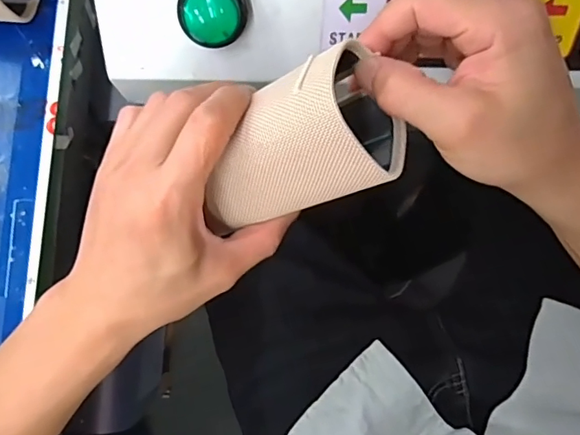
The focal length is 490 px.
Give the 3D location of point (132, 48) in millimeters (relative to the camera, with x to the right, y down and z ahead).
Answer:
(-110, -118, 326)

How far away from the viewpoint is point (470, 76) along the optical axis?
0.773 feet

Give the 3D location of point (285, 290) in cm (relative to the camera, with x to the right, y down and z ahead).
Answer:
(-0.8, 7.1, 49.4)

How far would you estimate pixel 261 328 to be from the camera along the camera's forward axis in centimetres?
49.0

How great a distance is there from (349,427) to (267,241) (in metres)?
0.25

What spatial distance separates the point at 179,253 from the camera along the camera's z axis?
0.25 meters

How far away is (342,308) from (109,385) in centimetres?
43.2

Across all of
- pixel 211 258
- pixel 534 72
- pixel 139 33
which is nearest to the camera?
pixel 534 72

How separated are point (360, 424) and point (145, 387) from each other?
0.49 metres

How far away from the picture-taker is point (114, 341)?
0.854 feet

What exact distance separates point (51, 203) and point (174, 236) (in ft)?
0.45

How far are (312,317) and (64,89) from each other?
1.035 ft

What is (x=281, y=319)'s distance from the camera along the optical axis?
49.7 cm

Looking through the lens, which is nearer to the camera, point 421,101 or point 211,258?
point 421,101

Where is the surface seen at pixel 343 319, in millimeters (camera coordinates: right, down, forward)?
(50, 101, 512)

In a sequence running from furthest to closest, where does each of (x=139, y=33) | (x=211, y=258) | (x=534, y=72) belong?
(x=139, y=33) → (x=211, y=258) → (x=534, y=72)

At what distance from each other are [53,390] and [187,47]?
22.5 cm

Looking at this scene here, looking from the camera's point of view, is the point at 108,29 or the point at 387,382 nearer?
the point at 108,29

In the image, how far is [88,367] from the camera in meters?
0.26

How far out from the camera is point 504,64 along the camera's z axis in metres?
0.23

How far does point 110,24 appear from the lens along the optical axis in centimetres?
31.6

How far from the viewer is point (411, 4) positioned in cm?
23.1
